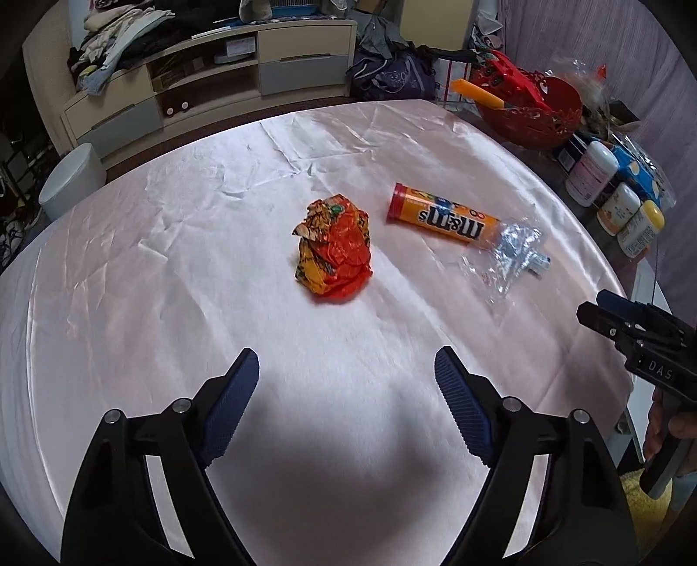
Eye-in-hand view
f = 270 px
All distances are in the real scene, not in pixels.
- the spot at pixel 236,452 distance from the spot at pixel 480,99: 0.473 m
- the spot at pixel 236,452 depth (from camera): 0.123 m
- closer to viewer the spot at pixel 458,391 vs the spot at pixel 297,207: The spot at pixel 458,391
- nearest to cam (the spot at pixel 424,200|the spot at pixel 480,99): The spot at pixel 424,200
